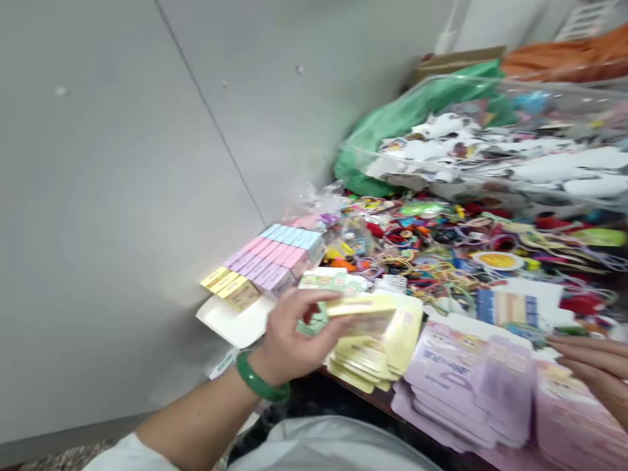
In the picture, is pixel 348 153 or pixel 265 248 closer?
pixel 265 248

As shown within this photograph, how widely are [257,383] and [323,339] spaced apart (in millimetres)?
92

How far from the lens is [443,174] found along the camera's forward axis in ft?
1.641

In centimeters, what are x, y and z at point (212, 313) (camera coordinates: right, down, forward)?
(-20.8, 21.5, 37.7)

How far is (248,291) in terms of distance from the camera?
39.9 cm

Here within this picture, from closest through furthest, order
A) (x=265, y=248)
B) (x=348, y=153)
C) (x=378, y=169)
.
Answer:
(x=265, y=248), (x=378, y=169), (x=348, y=153)

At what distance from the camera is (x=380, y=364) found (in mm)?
303

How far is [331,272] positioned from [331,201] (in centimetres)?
28.1

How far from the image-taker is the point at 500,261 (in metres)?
0.442

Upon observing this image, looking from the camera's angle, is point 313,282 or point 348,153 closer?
point 313,282

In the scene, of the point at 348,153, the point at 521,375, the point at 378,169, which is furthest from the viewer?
the point at 348,153

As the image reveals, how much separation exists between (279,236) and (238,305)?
0.708ft

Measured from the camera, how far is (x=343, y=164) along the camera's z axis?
669mm

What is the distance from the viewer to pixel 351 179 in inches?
26.42

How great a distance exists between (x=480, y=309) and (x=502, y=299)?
0.118ft

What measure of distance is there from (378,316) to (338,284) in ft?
0.608

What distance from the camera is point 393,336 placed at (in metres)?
0.323

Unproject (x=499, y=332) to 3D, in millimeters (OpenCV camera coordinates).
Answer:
(242, 177, 336)

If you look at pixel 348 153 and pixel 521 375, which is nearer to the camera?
pixel 521 375

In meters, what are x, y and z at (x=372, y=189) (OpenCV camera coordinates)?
(0.155, -0.173, 0.647)

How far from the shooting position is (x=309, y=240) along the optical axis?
449 millimetres

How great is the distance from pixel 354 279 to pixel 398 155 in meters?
0.421

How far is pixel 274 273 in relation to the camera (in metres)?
0.385
